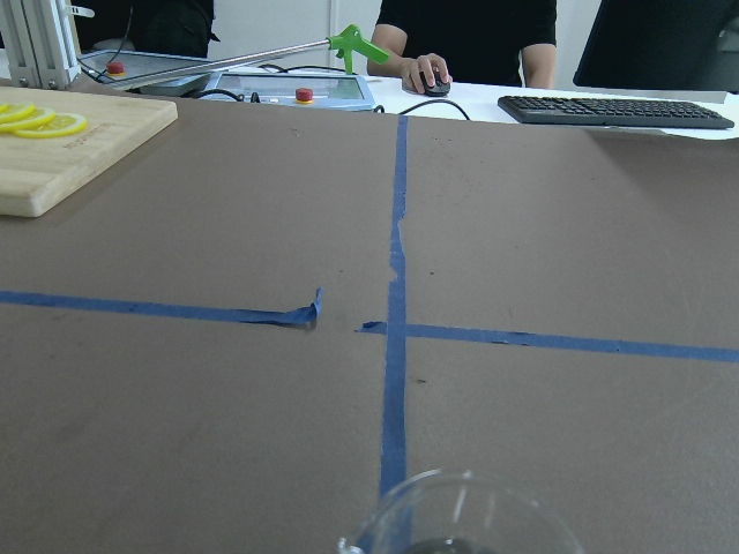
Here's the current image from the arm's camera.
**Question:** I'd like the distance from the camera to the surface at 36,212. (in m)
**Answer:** The surface at 36,212 sits about 0.349 meters away.

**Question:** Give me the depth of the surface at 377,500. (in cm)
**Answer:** Maybe 19.2 centimeters.

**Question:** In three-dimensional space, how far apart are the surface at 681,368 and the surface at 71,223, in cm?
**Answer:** It comes to 37.1 centimeters.

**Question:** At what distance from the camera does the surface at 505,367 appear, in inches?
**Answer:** 10.2 inches or so.

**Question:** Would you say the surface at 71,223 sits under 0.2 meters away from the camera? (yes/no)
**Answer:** no

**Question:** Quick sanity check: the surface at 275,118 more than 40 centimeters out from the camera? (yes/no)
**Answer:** yes

